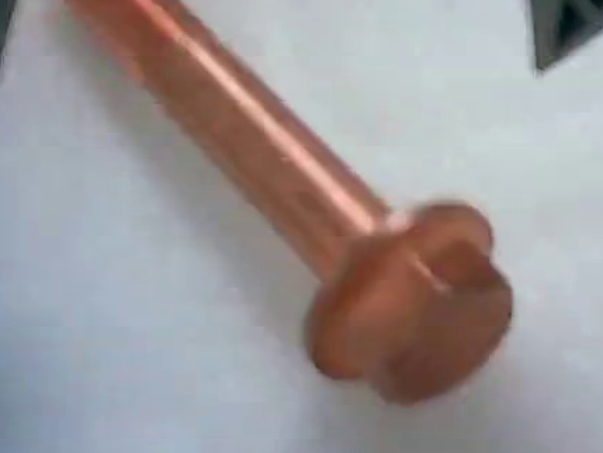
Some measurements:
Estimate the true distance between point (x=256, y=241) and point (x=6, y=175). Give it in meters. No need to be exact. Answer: It comes to 0.07 meters.
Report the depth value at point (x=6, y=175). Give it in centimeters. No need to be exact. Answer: It's 16 centimeters away.
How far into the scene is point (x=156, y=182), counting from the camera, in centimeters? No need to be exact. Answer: Depth: 16 centimeters.
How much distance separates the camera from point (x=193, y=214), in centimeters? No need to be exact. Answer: 16 centimeters, roughly.
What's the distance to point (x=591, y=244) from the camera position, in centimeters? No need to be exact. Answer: 15 centimeters from the camera.
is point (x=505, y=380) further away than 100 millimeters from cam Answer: yes
